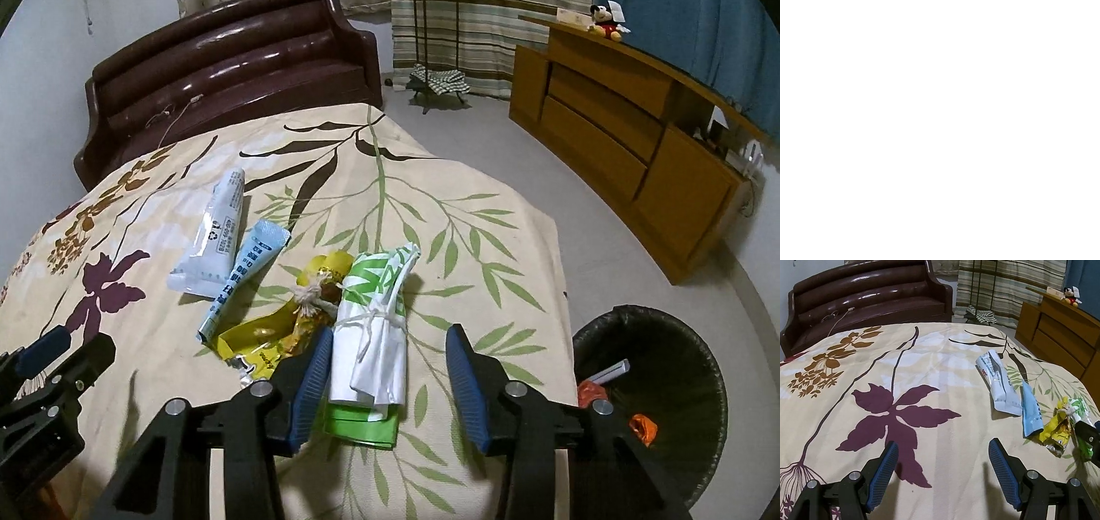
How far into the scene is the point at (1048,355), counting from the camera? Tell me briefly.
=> 127.2 cm or so.
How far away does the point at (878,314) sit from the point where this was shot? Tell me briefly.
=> Approximately 132.9 cm.
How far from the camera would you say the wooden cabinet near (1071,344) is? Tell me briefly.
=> Its depth is about 95.9 cm.
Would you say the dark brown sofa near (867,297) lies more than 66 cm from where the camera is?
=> yes
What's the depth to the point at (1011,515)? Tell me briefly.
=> Looks like 9.2 cm.
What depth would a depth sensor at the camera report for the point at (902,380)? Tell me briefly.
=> Its depth is about 20.6 cm.
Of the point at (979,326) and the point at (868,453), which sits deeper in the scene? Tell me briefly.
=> Looks like the point at (979,326).
